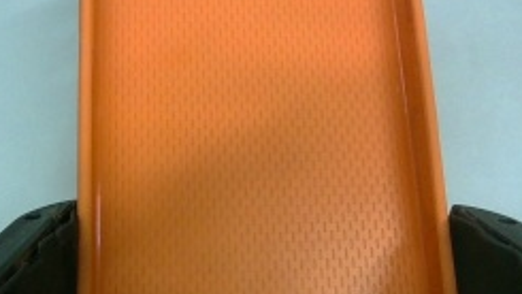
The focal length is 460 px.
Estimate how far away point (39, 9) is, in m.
0.181
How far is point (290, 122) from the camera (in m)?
0.097
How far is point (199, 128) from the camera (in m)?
0.097
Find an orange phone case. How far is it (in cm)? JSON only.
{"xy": [263, 194], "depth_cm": 9.5}
